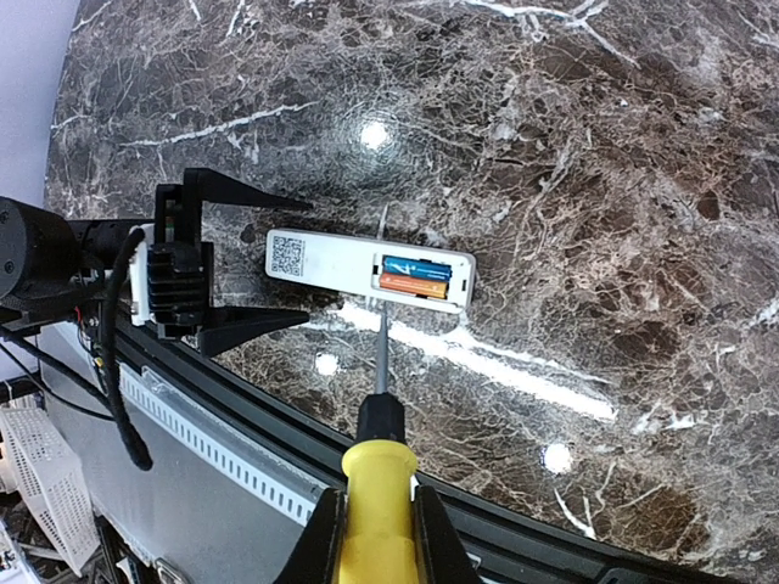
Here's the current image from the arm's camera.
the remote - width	3.8 centimeters
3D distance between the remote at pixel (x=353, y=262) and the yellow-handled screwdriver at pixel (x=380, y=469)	19.0 centimeters
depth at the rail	37.8 centimeters
